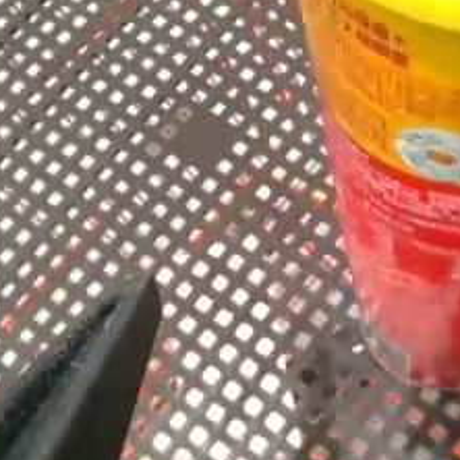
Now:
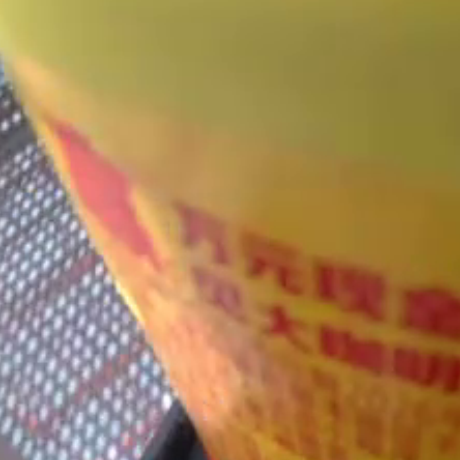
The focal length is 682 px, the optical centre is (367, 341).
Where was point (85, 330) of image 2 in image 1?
[29, 156]
